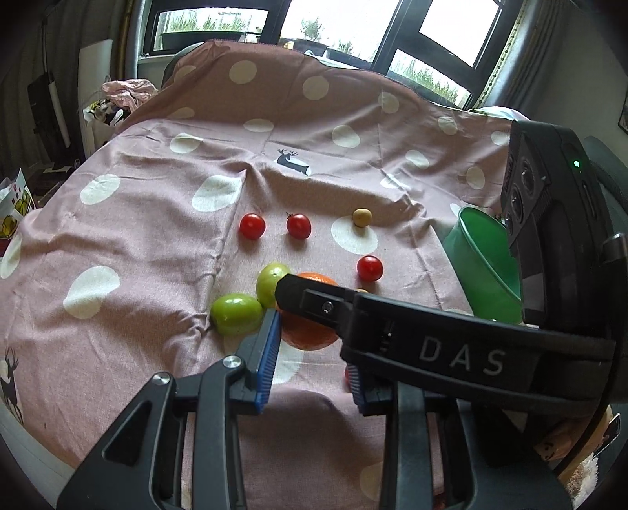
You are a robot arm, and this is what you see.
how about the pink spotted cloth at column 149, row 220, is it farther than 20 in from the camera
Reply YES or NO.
NO

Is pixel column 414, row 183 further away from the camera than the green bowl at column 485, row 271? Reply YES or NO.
YES

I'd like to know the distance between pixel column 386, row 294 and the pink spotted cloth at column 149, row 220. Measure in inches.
11.2 in

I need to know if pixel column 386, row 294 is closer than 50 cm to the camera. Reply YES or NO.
YES

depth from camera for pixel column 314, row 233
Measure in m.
0.296 m

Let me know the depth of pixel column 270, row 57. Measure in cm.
43.6 cm

